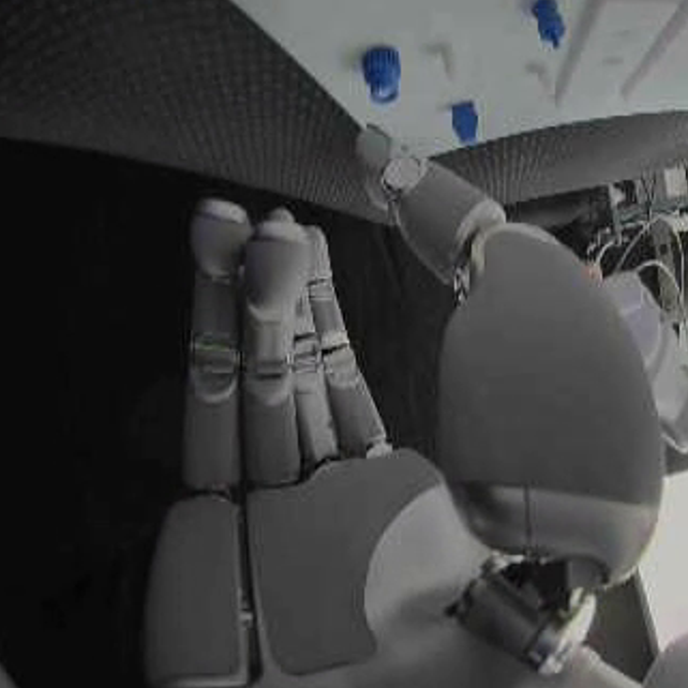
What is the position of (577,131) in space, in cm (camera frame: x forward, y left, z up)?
(20.3, -24.5, 17.5)

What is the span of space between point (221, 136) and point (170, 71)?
0.245ft

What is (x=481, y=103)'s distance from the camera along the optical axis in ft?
0.557

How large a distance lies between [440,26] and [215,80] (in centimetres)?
12.6

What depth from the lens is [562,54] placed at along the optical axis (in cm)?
10.4

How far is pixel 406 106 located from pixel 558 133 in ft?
0.632

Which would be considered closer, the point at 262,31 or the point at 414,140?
the point at 262,31

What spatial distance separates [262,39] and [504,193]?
49.4 centimetres

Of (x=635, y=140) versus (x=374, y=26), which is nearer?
(x=374, y=26)

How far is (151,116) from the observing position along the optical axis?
14.2 cm

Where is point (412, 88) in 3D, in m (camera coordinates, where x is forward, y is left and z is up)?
(0.154, -0.041, 0.133)

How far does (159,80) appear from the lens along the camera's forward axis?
116 millimetres

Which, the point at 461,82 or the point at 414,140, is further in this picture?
the point at 414,140

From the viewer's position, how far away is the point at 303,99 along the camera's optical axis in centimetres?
16.3

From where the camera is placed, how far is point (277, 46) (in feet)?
0.374

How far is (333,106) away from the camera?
0.577 ft

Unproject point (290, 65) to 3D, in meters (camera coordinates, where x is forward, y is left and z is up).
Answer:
(0.130, 0.035, 0.122)

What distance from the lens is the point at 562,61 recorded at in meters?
0.109

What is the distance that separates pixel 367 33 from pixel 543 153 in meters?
0.294

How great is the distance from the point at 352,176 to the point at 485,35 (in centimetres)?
22.1

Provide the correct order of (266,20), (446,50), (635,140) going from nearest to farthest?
(266,20) → (446,50) → (635,140)

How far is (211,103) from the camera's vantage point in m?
0.148

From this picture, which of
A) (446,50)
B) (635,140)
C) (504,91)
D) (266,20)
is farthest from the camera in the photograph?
(635,140)
